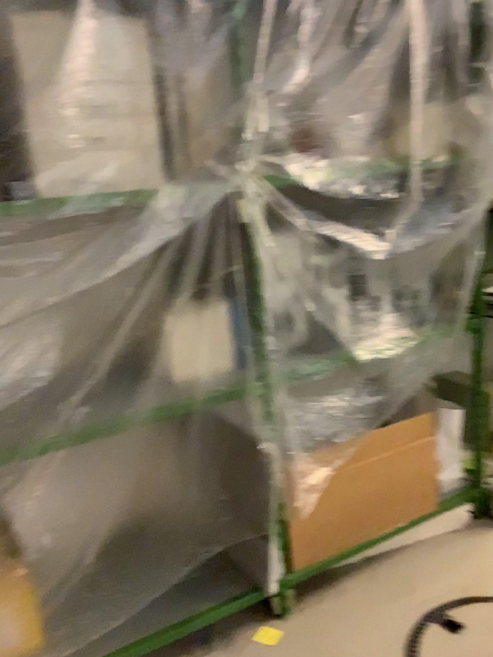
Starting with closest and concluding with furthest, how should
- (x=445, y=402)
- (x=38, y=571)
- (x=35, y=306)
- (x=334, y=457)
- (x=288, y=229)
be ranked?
(x=35, y=306) → (x=38, y=571) → (x=288, y=229) → (x=334, y=457) → (x=445, y=402)

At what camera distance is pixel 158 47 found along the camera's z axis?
181cm

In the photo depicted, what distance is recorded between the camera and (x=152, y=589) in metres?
2.01

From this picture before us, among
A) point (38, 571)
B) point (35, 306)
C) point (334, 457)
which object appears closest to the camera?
point (35, 306)

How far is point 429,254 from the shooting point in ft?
7.30

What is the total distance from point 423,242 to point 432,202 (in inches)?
6.5

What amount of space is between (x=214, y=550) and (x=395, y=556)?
0.87m

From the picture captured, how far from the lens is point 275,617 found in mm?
2324

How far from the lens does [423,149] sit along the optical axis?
2.40 meters

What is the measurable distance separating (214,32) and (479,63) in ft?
3.42

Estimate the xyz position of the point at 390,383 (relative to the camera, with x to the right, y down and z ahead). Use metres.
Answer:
(0.51, 0.19, 2.31)

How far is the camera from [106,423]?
1.83 metres

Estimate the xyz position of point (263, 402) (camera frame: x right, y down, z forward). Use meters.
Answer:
(0.06, 0.24, 2.12)

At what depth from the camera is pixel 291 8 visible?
186 cm

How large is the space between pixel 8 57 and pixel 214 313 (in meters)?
0.93

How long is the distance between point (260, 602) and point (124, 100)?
1750 mm

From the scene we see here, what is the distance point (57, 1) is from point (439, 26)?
1.27m

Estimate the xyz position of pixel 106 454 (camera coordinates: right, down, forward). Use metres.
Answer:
(-0.39, 0.35, 1.82)

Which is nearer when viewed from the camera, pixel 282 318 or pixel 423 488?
pixel 282 318

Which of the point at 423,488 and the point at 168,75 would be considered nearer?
the point at 168,75

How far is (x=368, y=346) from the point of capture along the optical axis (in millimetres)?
2418

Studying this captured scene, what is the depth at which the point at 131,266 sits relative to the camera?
5.97 ft

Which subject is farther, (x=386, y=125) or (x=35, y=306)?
(x=386, y=125)
